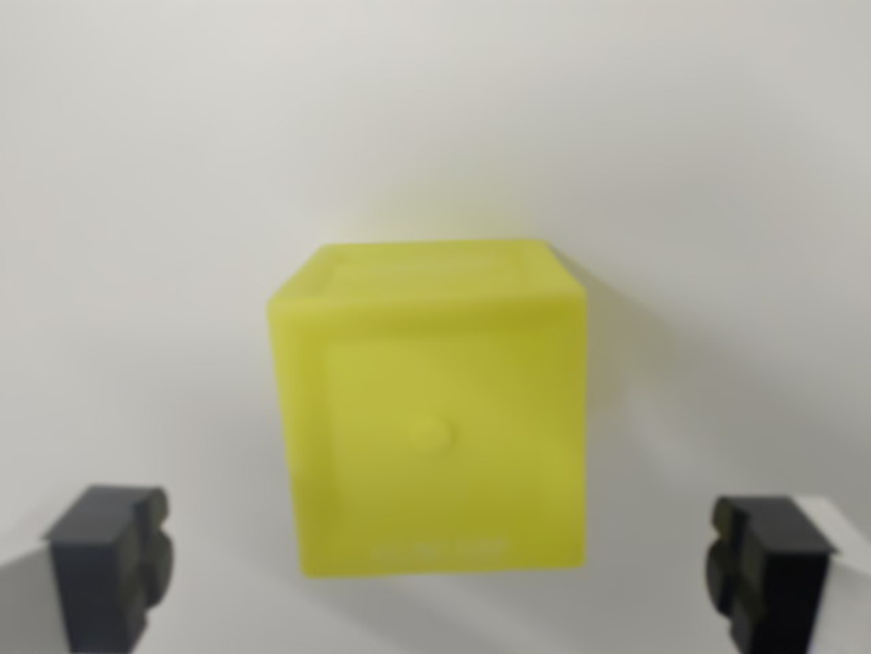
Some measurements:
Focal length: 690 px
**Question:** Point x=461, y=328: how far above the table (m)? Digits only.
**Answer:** 0.050

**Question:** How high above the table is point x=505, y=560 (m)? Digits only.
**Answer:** 0.051

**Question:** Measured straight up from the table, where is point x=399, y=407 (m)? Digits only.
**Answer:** 0.050

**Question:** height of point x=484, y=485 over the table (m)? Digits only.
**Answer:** 0.050

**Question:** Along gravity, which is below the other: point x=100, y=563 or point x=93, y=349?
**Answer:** point x=93, y=349

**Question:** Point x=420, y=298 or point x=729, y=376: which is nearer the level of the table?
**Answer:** point x=729, y=376

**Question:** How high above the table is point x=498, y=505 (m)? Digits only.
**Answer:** 0.051

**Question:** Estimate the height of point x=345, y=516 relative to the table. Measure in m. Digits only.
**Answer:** 0.050

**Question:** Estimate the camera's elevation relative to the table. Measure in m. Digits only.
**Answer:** 0.165

